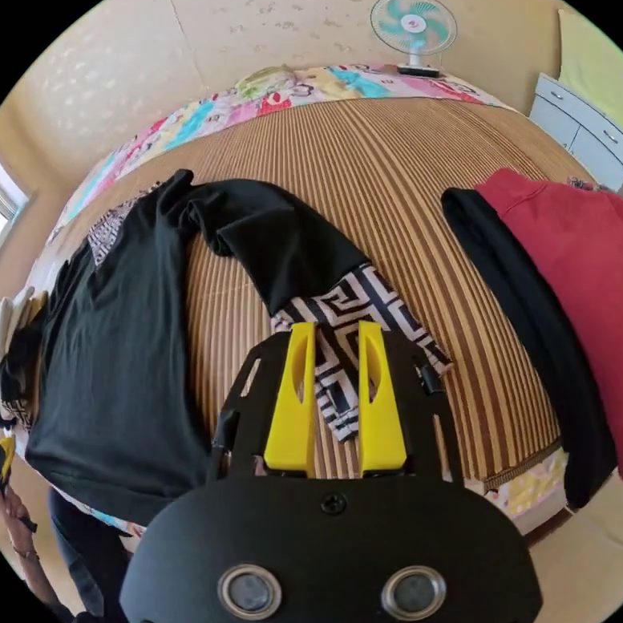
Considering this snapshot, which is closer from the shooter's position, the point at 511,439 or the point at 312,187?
the point at 511,439

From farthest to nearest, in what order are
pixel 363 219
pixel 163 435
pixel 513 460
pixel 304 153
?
1. pixel 304 153
2. pixel 363 219
3. pixel 163 435
4. pixel 513 460

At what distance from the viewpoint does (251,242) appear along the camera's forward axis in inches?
8.24

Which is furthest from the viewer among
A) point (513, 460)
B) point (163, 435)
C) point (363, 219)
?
point (363, 219)

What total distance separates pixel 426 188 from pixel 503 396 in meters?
0.281

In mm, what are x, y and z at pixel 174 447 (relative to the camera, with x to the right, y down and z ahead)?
(-140, 129, 173)

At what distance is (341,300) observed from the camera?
198mm

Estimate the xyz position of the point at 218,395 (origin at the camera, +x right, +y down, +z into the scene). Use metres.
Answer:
(-0.088, 0.076, 0.190)

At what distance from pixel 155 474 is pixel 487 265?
0.417 m

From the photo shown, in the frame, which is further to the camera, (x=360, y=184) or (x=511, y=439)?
(x=360, y=184)

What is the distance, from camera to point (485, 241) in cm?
19.7

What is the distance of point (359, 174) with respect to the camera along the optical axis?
30.1cm

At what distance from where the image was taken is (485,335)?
6.68 inches

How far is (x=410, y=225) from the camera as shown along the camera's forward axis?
0.241m

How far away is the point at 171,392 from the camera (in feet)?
0.653

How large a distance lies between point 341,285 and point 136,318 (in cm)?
27.3

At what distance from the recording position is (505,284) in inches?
7.01

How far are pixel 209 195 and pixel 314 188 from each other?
17.5 cm

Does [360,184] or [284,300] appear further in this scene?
[360,184]

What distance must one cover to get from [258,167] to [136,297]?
300mm

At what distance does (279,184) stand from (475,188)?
10.90 inches

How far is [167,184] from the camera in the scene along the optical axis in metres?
0.367

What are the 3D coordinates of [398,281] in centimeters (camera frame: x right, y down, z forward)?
(8.6, -3.1, 21.1)
